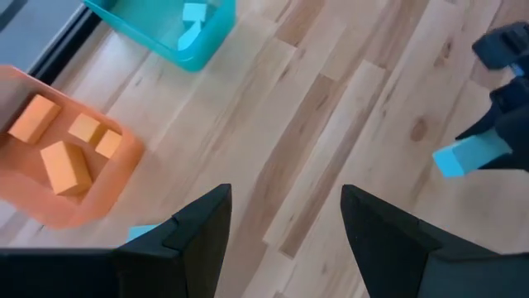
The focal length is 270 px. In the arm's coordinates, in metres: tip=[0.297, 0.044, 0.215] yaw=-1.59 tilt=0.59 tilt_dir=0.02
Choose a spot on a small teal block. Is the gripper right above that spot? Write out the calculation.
Small teal block: at (464, 156)
Spot straight below the gripper: (281, 211)
Offset right in the picture ~ 0.187 m
Offset up in the picture ~ 0.051 m
Picture right, in the arm's axes = (cos(yaw), sin(yaw)) = (cos(-1.59), sin(-1.59)) = (-0.019, -1.000)
Picture up, in the arm's axes = (-sin(yaw), cos(yaw)) = (1.000, -0.019)
Move = offset right * picture right + offset up * picture up = 0.187 * (-0.019, -1.000) + 0.051 * (1.000, -0.019) = (0.047, -0.188) m
Goal = tip + move = (0.297, 0.044) + (0.047, -0.188) = (0.344, -0.144) m
Length of the move = sqrt(0.047**2 + (-0.188)**2) = 0.194 m
Lined up (within 0.02 m)? 0.194 >= 0.02, so no
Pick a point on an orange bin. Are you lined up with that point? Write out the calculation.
Orange bin: at (59, 211)
Spot straight below the gripper: (281, 211)
Offset right in the picture ~ -0.267 m
Offset up in the picture ~ 0.000 m
Picture right, in the arm's axes = (cos(yaw), sin(yaw)) = (cos(-1.59), sin(-1.59)) = (-0.019, -1.000)
Picture up, in the arm's axes = (-sin(yaw), cos(yaw)) = (1.000, -0.019)
Move = offset right * picture right + offset up * picture up = -0.267 * (-0.019, -1.000) + 0.000 * (1.000, -0.019) = (0.005, 0.267) m
Goal = tip + move = (0.297, 0.044) + (0.005, 0.267) = (0.302, 0.311) m
Length of the move = sqrt(0.005**2 + 0.267**2) = 0.267 m
Lined up (within 0.02 m)? 0.267 >= 0.02, so no
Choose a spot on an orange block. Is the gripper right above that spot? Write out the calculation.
Orange block: at (63, 157)
Spot straight below the gripper: (281, 211)
Offset right in the picture ~ -0.259 m
Offset up in the picture ~ 0.062 m
Picture right, in the arm's axes = (cos(yaw), sin(yaw)) = (cos(-1.59), sin(-1.59)) = (-0.019, -1.000)
Picture up, in the arm's axes = (-sin(yaw), cos(yaw)) = (1.000, -0.019)
Move = offset right * picture right + offset up * picture up = -0.259 * (-0.019, -1.000) + 0.062 * (1.000, -0.019) = (0.067, 0.258) m
Goal = tip + move = (0.297, 0.044) + (0.067, 0.258) = (0.364, 0.302) m
Length of the move = sqrt(0.067**2 + 0.258**2) = 0.267 m
Lined up (within 0.02 m)? 0.267 >= 0.02, so no
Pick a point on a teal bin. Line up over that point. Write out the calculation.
Teal bin: at (147, 20)
Spot straight below the gripper: (281, 211)
Offset right in the picture ~ -0.189 m
Offset up in the picture ~ 0.271 m
Picture right, in the arm's axes = (cos(yaw), sin(yaw)) = (cos(-1.59), sin(-1.59)) = (-0.019, -1.000)
Picture up, in the arm's axes = (-sin(yaw), cos(yaw)) = (1.000, -0.019)
Move = offset right * picture right + offset up * picture up = -0.189 * (-0.019, -1.000) + 0.271 * (1.000, -0.019) = (0.275, 0.184) m
Goal = tip + move = (0.297, 0.044) + (0.275, 0.184) = (0.572, 0.228) m
Length of the move = sqrt(0.275**2 + 0.184**2) = 0.331 m
Lined up before moving (within 0.02 m)? 0.331 >= 0.02, so no
